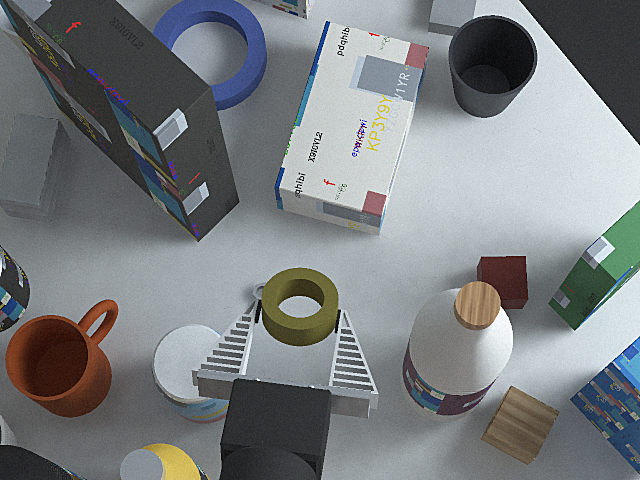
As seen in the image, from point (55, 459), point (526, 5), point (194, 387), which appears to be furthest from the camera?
point (526, 5)

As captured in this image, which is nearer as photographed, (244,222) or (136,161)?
(136,161)

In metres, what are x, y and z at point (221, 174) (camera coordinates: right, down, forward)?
(-0.083, -0.055, 1.103)

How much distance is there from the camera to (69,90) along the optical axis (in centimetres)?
108.1

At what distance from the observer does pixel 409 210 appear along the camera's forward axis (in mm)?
1201

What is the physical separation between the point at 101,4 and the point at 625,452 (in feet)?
1.89

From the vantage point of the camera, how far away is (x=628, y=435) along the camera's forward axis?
1.08 meters

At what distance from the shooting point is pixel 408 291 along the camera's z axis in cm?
118.1

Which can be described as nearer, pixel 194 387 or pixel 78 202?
pixel 194 387

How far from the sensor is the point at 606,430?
1122 mm

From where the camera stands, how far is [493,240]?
3.913 ft

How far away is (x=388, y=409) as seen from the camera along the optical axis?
3.780ft

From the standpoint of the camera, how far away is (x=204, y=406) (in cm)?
105.7

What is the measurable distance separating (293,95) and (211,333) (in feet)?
0.94

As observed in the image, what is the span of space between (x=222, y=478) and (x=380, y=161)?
447mm

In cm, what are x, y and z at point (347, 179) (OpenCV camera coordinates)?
(2.4, -5.3, 114.2)

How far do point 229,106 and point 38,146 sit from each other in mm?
182

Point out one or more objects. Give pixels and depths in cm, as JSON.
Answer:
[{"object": "box", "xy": [132, 103], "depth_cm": 93.6}, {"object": "bottle", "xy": [456, 351], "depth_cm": 93.5}]
